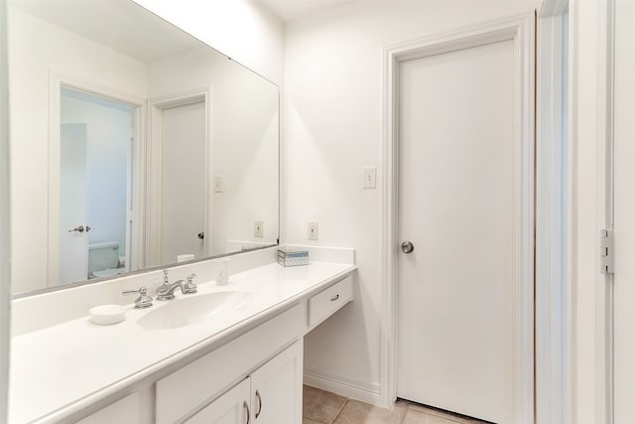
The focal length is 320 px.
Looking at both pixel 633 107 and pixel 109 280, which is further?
pixel 109 280

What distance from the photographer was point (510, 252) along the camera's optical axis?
1608mm

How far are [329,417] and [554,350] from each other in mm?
1123

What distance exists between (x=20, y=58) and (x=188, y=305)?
36.4 inches

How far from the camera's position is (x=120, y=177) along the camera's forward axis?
1.20 meters

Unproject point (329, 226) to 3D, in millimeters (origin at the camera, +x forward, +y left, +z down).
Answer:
(1948, -75, 90)

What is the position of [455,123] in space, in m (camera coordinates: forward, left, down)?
(1.71, -0.74, -0.47)

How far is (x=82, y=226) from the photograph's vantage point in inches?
42.4

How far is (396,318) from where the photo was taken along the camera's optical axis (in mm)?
1854

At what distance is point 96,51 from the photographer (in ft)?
3.66

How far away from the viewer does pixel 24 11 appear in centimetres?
92

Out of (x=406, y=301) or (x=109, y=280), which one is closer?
(x=109, y=280)

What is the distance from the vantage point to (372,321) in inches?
72.1

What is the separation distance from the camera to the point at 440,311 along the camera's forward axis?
5.79 feet

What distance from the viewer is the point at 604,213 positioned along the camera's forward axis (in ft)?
2.44

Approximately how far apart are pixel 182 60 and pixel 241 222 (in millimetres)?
840

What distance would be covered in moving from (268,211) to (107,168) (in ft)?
3.12

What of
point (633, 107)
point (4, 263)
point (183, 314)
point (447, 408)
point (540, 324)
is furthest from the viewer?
point (447, 408)

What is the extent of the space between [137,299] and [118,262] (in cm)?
16

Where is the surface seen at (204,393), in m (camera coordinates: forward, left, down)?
(0.88, 0.31, 0.50)

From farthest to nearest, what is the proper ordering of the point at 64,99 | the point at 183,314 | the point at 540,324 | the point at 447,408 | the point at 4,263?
the point at 447,408
the point at 540,324
the point at 183,314
the point at 64,99
the point at 4,263

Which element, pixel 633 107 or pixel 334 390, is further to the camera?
pixel 334 390

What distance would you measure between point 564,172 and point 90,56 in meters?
1.92
